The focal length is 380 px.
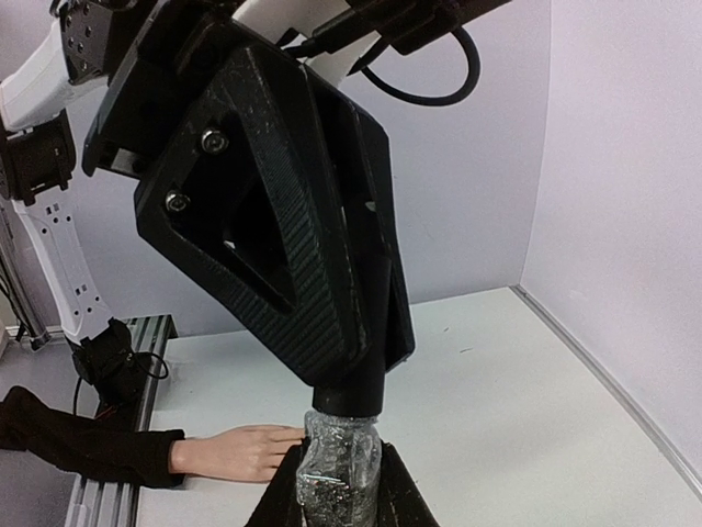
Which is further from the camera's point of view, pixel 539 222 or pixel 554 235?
pixel 539 222

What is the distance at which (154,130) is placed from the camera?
0.10 meters

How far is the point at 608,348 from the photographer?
538mm

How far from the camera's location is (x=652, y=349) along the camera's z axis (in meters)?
0.44

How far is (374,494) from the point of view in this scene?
72 millimetres

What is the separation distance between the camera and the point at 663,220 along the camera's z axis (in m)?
0.41

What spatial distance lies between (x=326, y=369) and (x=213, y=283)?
0.04m

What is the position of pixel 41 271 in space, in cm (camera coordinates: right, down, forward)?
(-57.4, 1.4, 56.0)

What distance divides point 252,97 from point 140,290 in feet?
2.15

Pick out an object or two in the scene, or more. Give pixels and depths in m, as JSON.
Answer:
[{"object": "black cap", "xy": [349, 391], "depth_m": 0.078}, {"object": "small glittery bottle", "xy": [340, 467], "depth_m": 0.072}]

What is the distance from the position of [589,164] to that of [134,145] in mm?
672

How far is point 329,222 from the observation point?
78mm

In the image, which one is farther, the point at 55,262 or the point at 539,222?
the point at 539,222

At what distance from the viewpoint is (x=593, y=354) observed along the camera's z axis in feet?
1.88

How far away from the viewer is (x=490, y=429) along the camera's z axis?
45.8 centimetres

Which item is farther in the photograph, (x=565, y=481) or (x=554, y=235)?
(x=554, y=235)

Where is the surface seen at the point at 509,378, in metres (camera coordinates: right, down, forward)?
(0.263, 0.180, 0.540)

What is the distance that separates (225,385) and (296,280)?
53.0 centimetres
